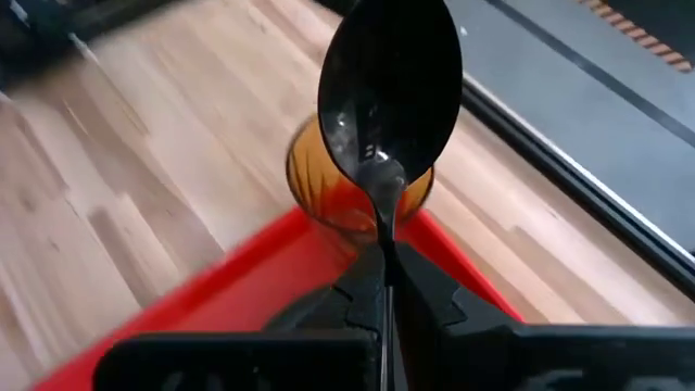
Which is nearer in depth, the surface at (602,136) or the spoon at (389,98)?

the spoon at (389,98)

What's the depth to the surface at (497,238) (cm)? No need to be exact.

approx. 37 cm

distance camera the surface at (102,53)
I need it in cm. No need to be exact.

approx. 45 cm

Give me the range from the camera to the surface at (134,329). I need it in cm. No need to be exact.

approx. 30 cm

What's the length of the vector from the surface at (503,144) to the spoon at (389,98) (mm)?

approx. 329 mm

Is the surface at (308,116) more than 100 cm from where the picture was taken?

no

